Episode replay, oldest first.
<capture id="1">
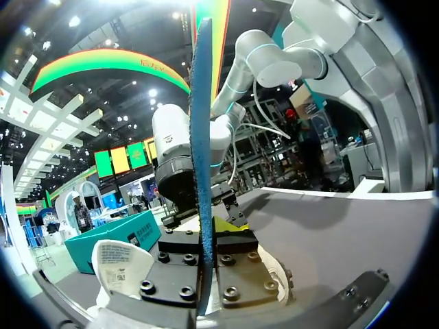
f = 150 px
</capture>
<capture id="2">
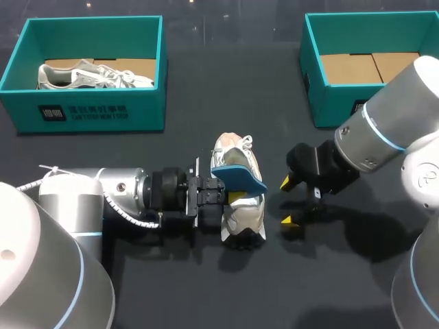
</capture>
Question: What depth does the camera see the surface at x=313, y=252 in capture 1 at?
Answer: 0.17 m

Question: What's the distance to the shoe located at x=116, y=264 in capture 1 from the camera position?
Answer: 0.09 m

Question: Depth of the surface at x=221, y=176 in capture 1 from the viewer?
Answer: 2.30 m

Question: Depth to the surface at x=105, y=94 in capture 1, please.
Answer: 3.61 m

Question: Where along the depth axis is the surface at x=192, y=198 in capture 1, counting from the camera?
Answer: 0.23 m

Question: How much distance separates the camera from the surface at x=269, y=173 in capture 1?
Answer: 2.45 m

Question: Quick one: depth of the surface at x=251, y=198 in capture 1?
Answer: 0.75 m

